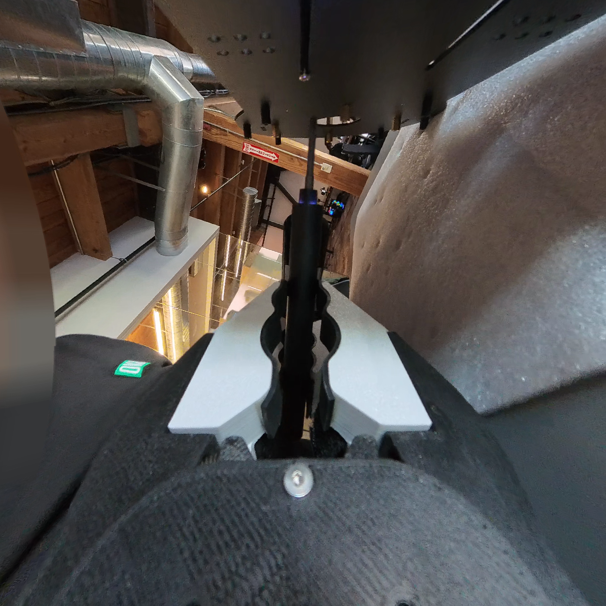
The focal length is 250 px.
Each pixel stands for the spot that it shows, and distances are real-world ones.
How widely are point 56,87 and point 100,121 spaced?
1.477 ft

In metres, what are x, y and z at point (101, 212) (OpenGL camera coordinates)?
(-2.093, 0.936, -2.640)

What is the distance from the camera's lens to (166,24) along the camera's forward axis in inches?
121.83

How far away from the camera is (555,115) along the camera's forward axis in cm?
8.7

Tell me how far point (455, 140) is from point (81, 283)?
135.04 inches

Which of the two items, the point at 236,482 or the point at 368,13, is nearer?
the point at 236,482

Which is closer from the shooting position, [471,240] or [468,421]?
[468,421]

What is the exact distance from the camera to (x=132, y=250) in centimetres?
319.4

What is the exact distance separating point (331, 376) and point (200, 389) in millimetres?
38

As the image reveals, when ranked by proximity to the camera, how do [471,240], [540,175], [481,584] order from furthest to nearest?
[471,240] > [540,175] > [481,584]

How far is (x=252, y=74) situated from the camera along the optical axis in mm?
109

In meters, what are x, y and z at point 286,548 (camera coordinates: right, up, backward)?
(-0.003, -0.040, -0.042)

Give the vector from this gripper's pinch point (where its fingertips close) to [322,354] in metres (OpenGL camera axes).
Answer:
(0.016, -0.050, -0.030)

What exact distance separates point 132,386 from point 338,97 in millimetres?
318

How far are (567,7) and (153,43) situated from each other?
337.1 centimetres

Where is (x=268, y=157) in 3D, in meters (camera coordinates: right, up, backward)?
(-0.440, 1.845, -3.234)

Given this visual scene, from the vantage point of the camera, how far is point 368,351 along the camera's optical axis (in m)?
0.086

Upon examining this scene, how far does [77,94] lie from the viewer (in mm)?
1976

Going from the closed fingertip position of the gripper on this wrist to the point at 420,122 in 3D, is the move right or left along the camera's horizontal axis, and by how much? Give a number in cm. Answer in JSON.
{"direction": "right", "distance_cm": 10.0}

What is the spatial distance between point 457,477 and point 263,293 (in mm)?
92

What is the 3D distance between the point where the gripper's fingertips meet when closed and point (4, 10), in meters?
2.202

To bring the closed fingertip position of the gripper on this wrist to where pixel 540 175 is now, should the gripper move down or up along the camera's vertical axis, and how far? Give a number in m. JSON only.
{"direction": "up", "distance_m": 0.029}

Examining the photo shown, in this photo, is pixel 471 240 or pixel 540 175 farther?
pixel 471 240

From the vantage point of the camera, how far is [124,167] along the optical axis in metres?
3.136

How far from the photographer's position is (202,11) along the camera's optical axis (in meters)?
0.069

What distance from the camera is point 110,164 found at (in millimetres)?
2941

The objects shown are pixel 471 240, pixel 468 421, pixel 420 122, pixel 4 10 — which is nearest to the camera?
pixel 468 421
